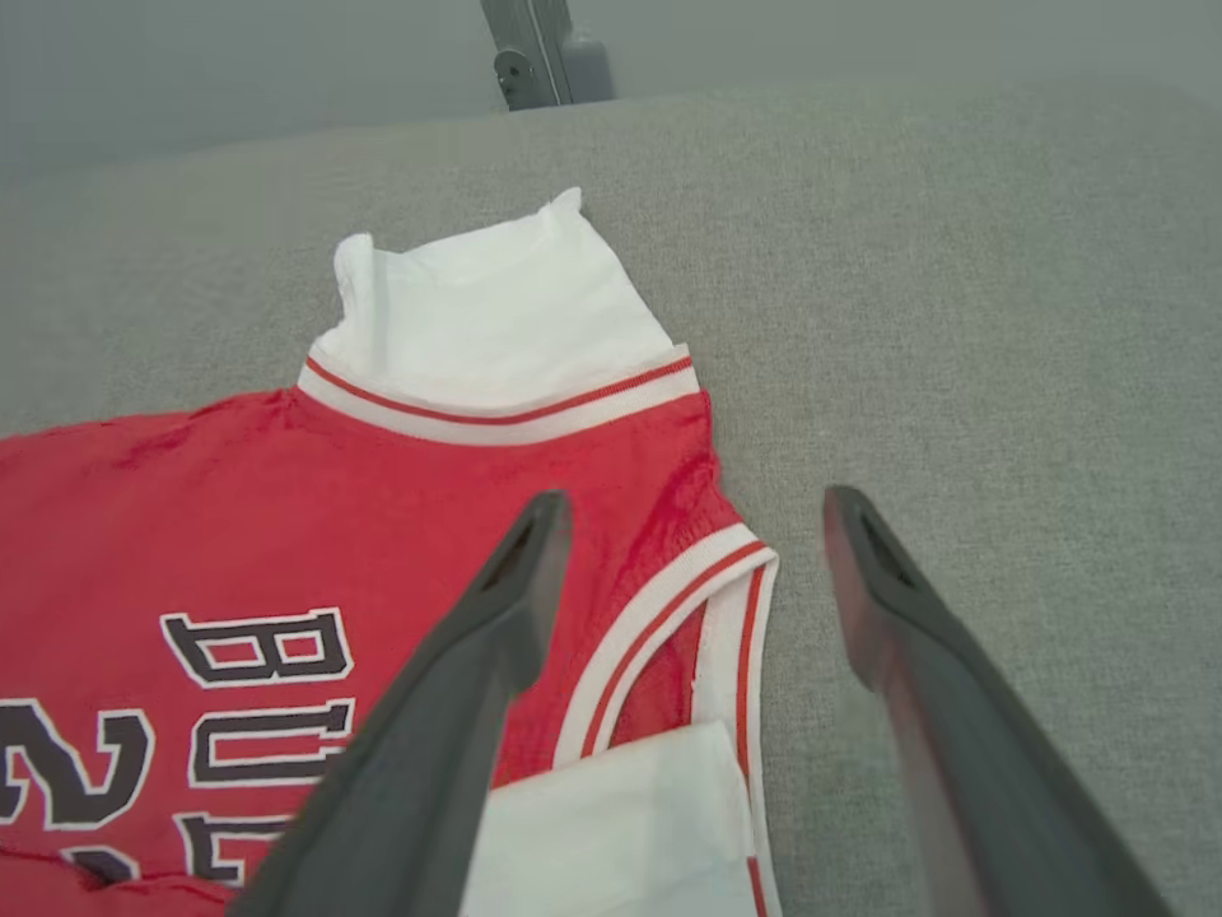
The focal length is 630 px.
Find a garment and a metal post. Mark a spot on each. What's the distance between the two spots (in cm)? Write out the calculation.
Garment: pixel (238, 508), depth ~ 23.9 cm
Metal post: pixel (540, 50), depth ~ 57.1 cm
Gap in the image plane ~ 39.6 cm
Depth gap = 57.1 - 23.9 = 33.2 cm
Distance = sqrt(gap in the image plane**2 + depth gap**2) = sqrt(39.6**2 + 33.2**2) = 51.7 cm
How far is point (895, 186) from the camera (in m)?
0.293
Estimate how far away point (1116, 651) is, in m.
0.204
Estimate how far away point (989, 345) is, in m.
0.253
